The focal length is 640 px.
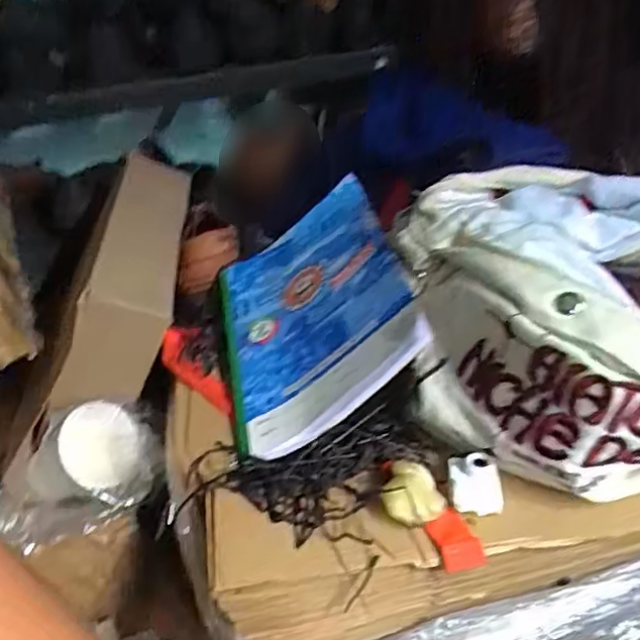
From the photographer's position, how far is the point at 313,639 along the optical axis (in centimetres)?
37.5

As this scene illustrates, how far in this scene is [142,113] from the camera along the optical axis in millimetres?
877

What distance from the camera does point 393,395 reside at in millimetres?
456

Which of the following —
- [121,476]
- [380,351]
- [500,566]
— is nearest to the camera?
[500,566]

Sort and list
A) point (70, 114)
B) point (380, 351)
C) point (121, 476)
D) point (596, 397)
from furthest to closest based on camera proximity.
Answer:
point (70, 114)
point (121, 476)
point (380, 351)
point (596, 397)

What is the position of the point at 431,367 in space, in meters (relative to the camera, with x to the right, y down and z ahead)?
(0.078, 0.034, 0.445)

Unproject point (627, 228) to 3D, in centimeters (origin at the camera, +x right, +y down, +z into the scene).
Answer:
(21.0, -6.2, 43.5)

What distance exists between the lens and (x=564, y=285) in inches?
14.44

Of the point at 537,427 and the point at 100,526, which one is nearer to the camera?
the point at 537,427

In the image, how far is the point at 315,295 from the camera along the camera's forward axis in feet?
1.75

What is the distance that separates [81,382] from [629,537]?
45.6 cm

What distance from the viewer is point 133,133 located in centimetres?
93.4

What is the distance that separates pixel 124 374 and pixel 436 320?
11.51 inches

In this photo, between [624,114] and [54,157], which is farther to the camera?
[54,157]

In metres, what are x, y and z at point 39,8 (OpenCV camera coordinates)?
(-0.356, -0.395, 0.808)

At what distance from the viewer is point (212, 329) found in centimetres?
58.9

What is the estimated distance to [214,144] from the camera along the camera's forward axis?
41.09 inches

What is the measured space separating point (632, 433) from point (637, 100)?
22.68 inches

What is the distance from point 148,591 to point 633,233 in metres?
0.51

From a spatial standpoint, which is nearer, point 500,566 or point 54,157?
point 500,566

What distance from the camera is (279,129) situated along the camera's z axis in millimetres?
1036

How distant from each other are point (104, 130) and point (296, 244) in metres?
0.47

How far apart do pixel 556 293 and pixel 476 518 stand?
0.15 meters
